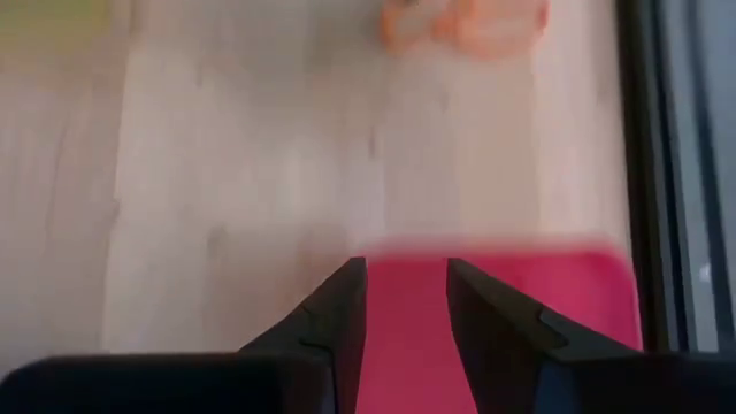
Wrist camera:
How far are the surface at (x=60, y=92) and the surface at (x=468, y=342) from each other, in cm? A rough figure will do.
23 centimetres.

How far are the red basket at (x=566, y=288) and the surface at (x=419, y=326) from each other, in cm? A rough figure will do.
8 centimetres.

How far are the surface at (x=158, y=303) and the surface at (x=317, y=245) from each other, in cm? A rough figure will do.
8 centimetres.

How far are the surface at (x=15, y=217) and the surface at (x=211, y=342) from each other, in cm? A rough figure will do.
11 centimetres.

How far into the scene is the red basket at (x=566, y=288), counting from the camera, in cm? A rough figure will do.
19 centimetres.

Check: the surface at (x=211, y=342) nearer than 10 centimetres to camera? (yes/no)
No.

